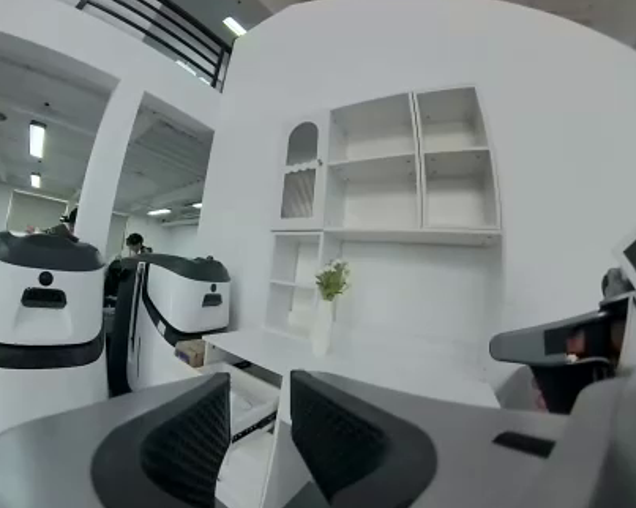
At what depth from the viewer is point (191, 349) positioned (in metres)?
0.840

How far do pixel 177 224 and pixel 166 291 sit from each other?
5.203 metres

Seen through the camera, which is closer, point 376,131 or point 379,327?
point 379,327

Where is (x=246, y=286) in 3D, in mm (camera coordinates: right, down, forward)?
(-478, 222, 1559)

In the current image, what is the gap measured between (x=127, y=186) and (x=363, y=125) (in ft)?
16.569

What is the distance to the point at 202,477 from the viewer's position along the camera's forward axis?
0.227 feet

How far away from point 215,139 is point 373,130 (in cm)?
152.2

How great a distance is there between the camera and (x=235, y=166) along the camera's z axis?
1.795 meters

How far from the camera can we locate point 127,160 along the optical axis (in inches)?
112.48

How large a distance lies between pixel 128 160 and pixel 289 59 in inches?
118.31

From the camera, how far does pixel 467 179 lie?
1050 millimetres

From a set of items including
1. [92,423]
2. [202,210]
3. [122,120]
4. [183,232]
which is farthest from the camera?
[183,232]

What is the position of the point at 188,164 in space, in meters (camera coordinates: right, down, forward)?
(-1.946, -1.427, 3.210)

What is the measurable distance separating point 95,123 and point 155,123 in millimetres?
778

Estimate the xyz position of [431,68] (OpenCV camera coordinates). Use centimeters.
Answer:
(69.7, -103.9, 116.8)

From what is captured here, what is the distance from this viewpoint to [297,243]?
140.0 centimetres

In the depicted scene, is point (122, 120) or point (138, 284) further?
point (122, 120)

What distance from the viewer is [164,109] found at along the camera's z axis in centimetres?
162.6

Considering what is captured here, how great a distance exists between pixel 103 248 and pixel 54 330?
902 millimetres

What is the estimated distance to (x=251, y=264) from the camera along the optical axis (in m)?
1.567

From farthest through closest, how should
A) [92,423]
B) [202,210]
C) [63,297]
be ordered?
[202,210] → [63,297] → [92,423]

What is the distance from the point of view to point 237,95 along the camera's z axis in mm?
1970

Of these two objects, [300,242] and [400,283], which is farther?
[300,242]
